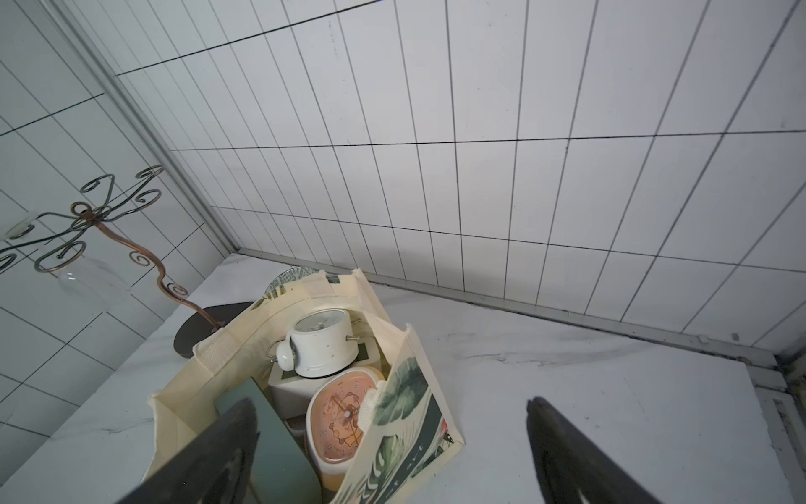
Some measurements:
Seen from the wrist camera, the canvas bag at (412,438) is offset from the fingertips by 2 centimetres right.
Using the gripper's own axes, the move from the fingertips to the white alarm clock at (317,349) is 9 centimetres left, 15 centimetres down and 18 centimetres forward.
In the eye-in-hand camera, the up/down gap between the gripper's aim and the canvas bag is 19 centimetres down.
